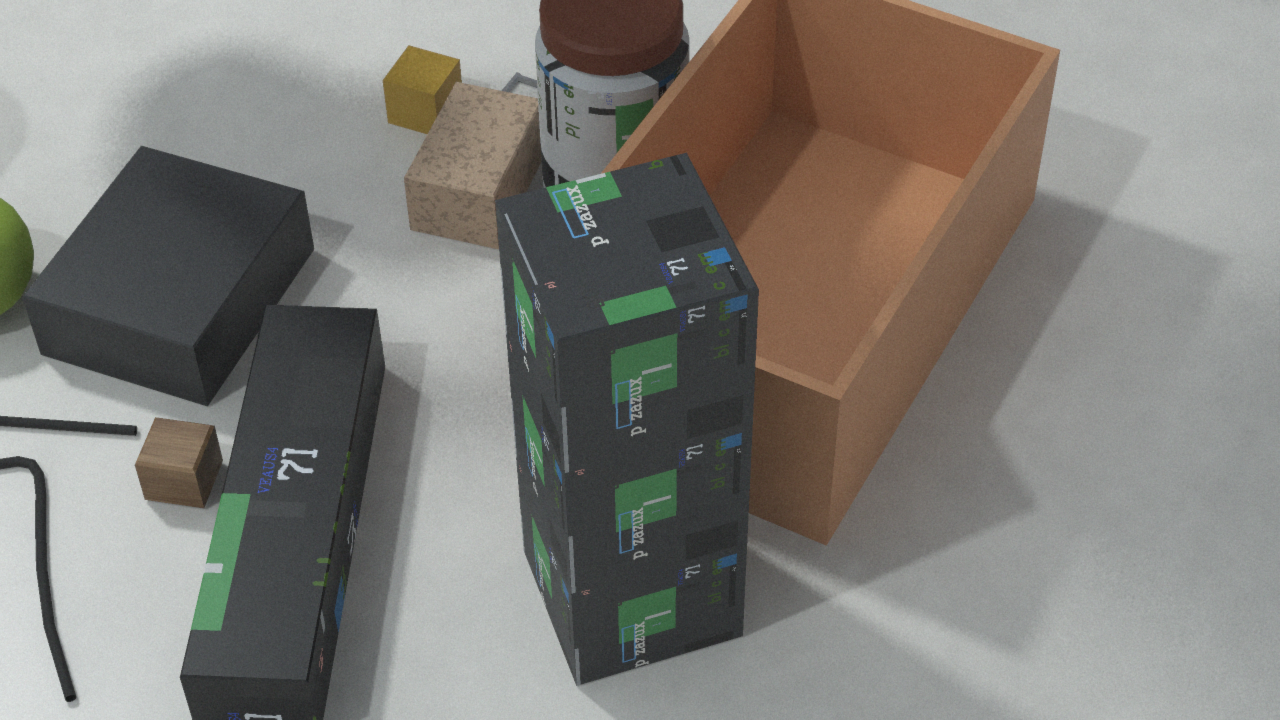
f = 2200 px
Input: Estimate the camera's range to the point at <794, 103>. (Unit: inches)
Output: 39.9 in
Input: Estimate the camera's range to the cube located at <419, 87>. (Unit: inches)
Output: 39.5 in
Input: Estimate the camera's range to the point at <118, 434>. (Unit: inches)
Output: 35.5 in
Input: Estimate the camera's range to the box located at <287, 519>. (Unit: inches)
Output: 32.6 in
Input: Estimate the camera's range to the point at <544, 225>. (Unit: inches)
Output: 27.9 in
